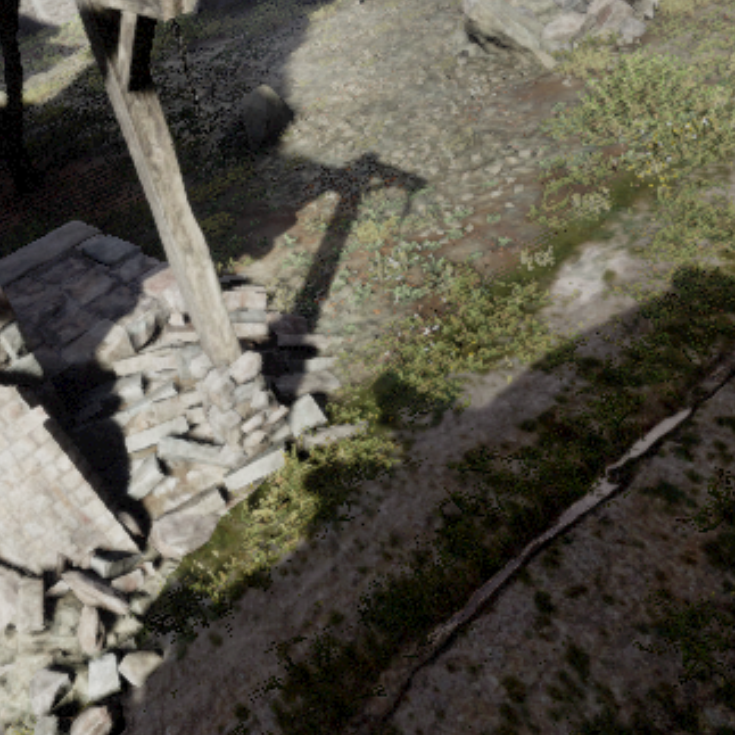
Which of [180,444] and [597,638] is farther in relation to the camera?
[180,444]

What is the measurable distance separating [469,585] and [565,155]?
654 cm

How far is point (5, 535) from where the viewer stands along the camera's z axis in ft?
21.7

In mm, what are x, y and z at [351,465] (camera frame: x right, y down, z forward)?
(-194, 934, 7076)

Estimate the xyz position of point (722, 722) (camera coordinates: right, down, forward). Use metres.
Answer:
(2.22, 2.25, 4.96)

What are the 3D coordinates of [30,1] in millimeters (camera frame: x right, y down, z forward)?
(-15420, -16733, 31356)

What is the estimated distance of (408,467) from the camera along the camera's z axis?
22.8 feet

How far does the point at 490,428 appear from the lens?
23.3ft

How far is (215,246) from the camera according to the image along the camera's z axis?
36.2 feet

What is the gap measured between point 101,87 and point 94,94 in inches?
22.4

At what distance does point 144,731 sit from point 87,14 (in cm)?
536

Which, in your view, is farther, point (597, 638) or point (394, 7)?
point (394, 7)

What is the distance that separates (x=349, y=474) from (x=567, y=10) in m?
10.1

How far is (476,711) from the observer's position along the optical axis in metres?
5.27

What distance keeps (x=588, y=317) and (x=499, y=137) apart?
455 centimetres

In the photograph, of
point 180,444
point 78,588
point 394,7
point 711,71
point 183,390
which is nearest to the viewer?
point 78,588

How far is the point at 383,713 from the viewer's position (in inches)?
212

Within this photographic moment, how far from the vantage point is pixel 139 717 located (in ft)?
18.5

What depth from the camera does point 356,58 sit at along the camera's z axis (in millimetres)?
15692

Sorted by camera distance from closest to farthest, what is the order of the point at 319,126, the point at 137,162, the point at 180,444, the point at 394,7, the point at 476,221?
the point at 137,162 < the point at 180,444 < the point at 476,221 < the point at 319,126 < the point at 394,7

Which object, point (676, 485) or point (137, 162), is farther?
point (676, 485)

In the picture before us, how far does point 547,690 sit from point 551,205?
632 centimetres

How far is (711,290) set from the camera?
7.70 metres
